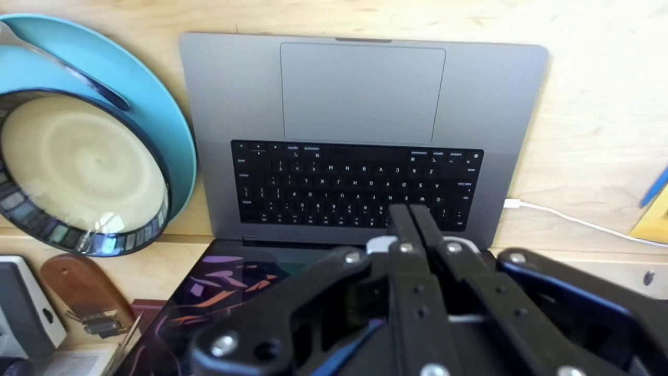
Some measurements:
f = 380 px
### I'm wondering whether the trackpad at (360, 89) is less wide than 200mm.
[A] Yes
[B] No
A

